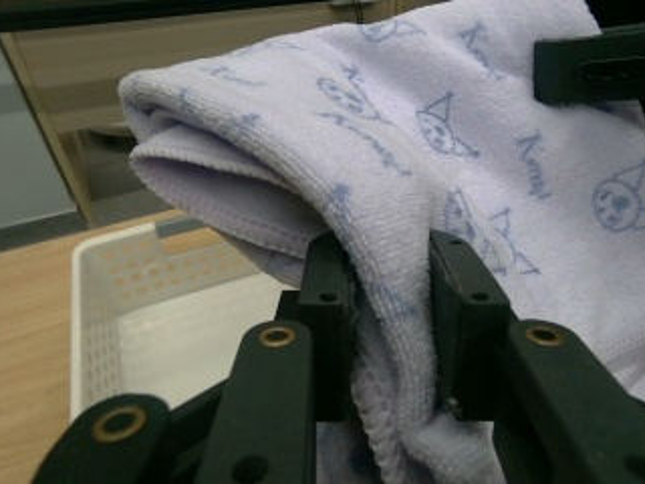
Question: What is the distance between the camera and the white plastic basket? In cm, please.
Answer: 40.2 centimeters, roughly.

